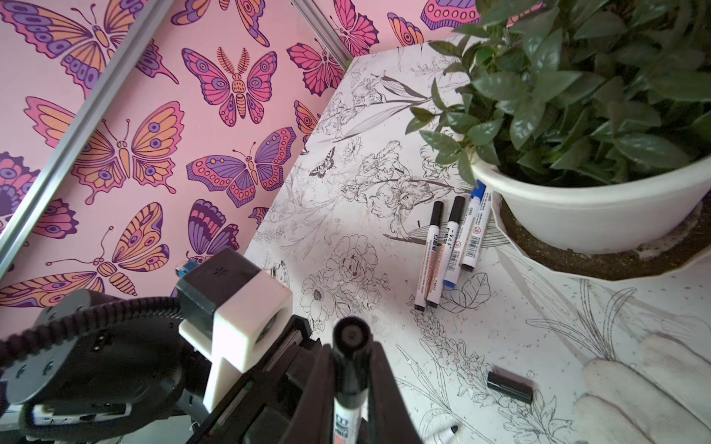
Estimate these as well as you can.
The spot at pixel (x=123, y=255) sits 59 centimetres from the camera.
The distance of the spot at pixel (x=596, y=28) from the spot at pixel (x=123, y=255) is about 82 centimetres.
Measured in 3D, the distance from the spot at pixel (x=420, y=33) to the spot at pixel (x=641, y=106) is 51 centimetres.
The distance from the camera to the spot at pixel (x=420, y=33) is 53 centimetres.
